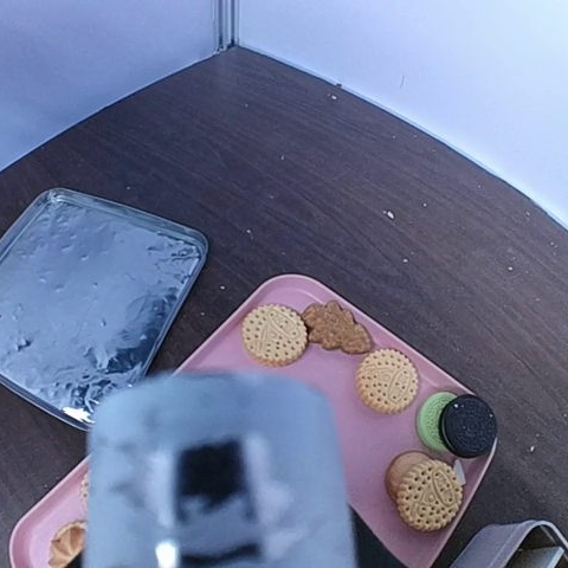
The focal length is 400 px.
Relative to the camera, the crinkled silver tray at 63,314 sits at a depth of 30 cm.
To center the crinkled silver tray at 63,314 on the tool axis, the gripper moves 13 cm left and 6 cm down.
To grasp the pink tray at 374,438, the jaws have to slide right.
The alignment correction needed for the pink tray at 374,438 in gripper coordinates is 10 cm right and 11 cm down.
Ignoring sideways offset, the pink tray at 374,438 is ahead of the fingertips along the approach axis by 12 cm.
